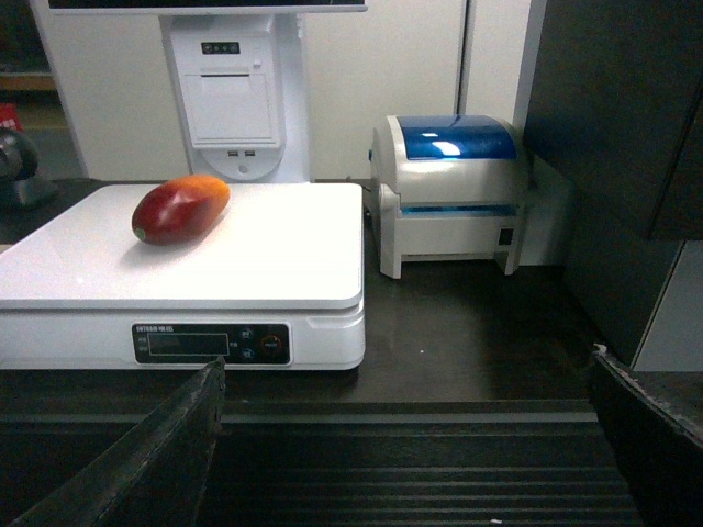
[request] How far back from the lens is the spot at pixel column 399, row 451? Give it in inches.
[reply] 16.1 in.
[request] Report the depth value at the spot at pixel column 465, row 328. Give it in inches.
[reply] 18.5 in.
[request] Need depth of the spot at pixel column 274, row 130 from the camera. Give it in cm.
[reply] 60.6 cm.
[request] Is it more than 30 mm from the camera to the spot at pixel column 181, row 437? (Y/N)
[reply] Y.
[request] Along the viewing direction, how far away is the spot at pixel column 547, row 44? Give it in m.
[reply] 0.433 m.
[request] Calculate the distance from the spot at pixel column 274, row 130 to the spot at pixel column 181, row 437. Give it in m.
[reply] 0.579 m.
